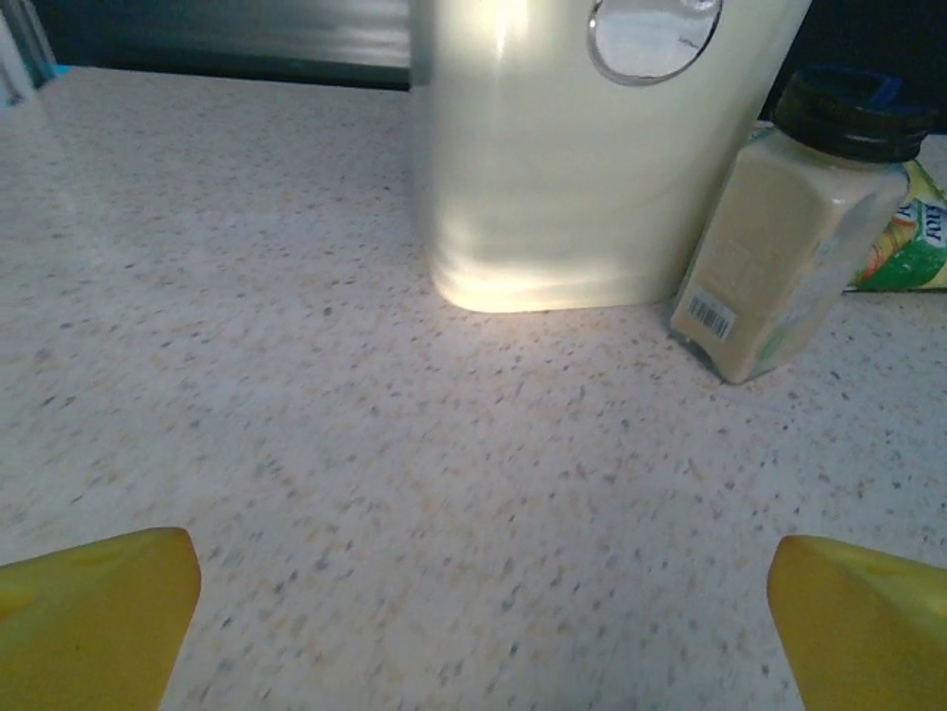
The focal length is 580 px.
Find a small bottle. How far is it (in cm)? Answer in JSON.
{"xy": [817, 185], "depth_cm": 17.1}
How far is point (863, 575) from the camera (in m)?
0.07
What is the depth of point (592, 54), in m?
0.17
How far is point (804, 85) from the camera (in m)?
0.17
